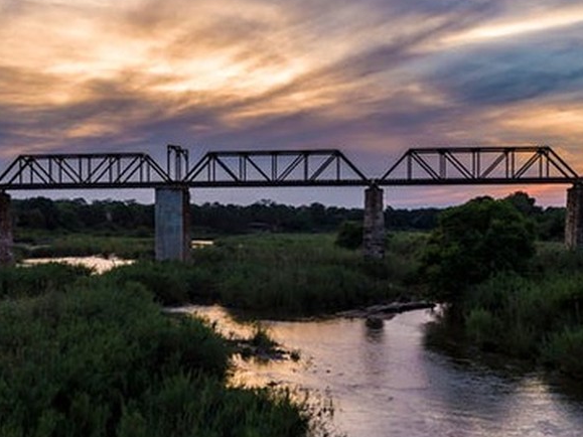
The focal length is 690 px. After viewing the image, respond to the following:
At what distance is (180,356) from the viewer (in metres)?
13.4

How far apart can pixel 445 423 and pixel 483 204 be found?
1876 cm

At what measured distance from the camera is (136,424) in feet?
29.4

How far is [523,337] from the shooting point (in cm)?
1970

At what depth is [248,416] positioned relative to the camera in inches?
391

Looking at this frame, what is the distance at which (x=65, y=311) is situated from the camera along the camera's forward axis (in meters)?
16.4

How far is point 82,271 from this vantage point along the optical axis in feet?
104

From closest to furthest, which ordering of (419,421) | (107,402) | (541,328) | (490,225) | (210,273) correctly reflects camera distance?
(107,402) < (419,421) < (541,328) < (490,225) < (210,273)

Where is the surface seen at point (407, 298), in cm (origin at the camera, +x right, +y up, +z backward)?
(571, -401, -3473)

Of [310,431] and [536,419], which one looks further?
[536,419]

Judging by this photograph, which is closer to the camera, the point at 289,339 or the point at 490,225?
the point at 289,339

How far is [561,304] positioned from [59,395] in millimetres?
15201

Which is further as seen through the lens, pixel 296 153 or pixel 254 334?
pixel 296 153

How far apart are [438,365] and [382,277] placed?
21.9 metres

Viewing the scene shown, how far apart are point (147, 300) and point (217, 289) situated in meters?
13.4

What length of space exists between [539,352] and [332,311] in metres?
12.7

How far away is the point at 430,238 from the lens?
103 ft

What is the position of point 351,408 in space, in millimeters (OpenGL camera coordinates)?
(1172, -3724, -13507)

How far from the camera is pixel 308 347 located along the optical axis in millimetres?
20766

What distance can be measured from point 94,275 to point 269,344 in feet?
45.9

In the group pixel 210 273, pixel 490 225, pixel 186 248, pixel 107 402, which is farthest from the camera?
pixel 186 248

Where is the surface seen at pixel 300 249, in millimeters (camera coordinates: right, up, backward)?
(598, -2233, -49516)

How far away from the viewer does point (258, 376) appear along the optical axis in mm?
15907
